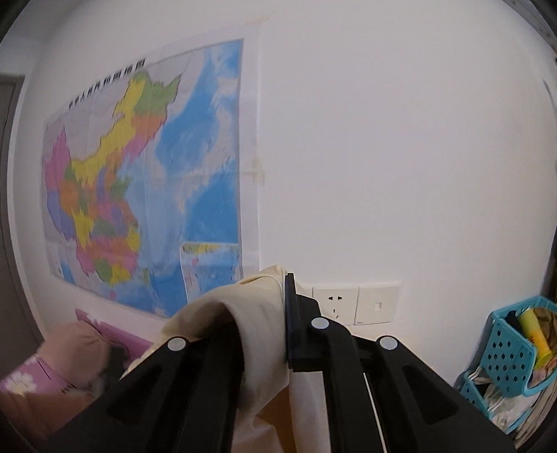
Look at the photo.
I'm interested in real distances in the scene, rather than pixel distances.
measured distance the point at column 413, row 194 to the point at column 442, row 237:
10.9cm
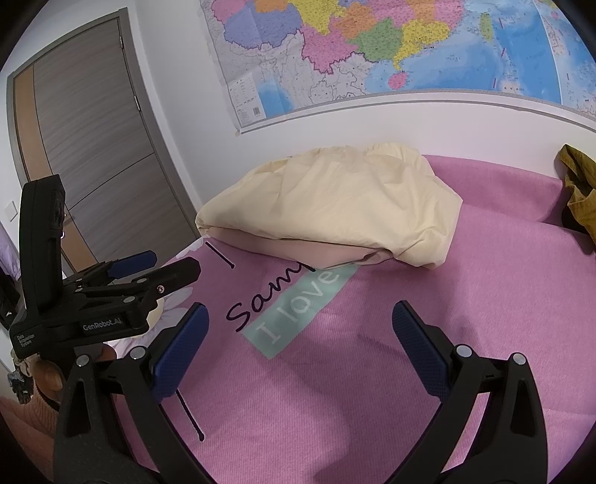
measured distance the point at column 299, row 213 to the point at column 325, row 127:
28.0cm
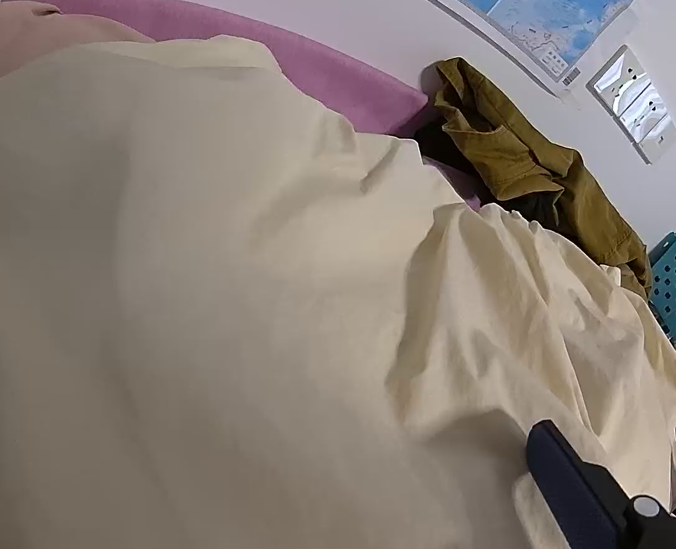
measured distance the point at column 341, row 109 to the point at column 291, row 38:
9.1cm
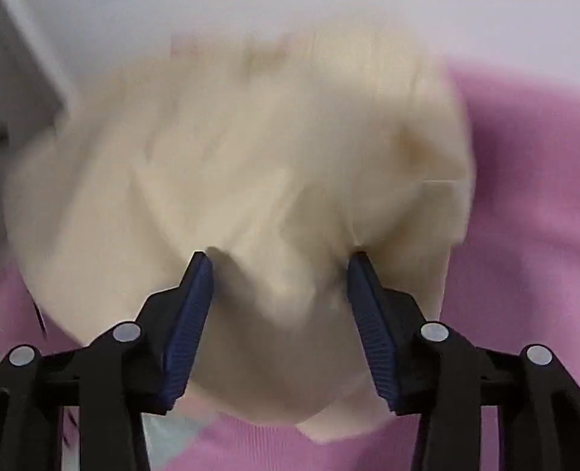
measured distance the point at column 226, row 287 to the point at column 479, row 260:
14.1cm
